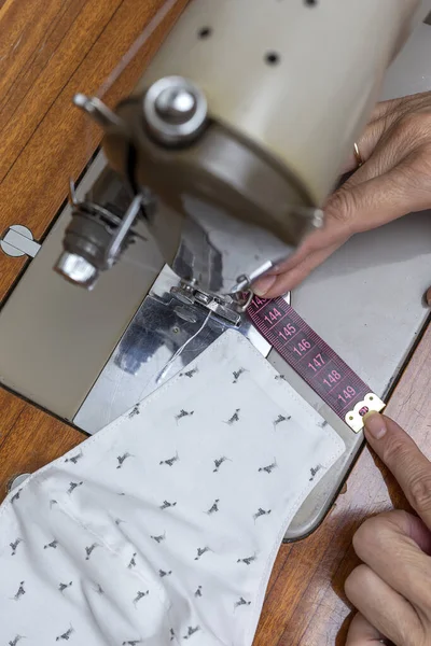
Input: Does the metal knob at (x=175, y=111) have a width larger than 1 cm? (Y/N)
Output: Y
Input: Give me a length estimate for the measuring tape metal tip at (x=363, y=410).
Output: about 2.0 cm
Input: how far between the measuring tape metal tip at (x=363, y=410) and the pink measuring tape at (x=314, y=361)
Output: about 3.3 cm
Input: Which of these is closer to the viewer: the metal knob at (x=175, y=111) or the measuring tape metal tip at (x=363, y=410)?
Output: the metal knob
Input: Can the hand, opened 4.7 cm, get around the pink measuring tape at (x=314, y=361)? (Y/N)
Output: Y
